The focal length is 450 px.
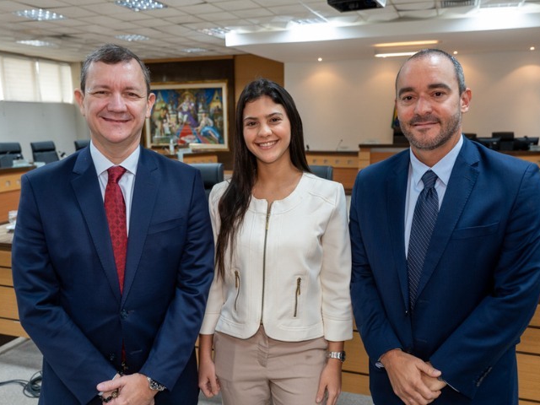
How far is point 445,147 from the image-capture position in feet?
4.61

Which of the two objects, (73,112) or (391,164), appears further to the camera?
(73,112)

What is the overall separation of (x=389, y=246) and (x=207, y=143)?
12557mm

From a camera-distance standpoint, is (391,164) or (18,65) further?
(18,65)

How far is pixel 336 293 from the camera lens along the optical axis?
1.56 m

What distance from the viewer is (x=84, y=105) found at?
138cm

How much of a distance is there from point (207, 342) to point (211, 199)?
52cm

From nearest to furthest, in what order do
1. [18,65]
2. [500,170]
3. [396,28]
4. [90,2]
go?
1. [500,170]
2. [90,2]
3. [396,28]
4. [18,65]

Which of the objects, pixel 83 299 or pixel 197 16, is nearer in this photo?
pixel 83 299

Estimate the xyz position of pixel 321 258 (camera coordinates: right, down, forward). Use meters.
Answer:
(0.18, 0.20, 1.56)

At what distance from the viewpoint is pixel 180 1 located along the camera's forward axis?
671 centimetres

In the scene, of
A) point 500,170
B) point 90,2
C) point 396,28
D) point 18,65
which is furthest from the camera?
point 18,65

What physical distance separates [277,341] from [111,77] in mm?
996

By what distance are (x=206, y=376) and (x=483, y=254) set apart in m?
1.01

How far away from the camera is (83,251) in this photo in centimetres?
134

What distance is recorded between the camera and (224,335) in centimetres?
159

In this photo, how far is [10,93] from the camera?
37.7ft

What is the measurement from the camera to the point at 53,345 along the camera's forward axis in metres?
1.33

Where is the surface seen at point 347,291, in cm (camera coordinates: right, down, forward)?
(27, 31, 156)

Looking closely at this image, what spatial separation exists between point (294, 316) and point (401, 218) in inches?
19.1

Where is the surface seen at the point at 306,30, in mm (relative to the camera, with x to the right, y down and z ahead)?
(730, -3408, 8835)

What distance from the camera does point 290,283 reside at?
1505 mm

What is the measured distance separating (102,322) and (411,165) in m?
1.12
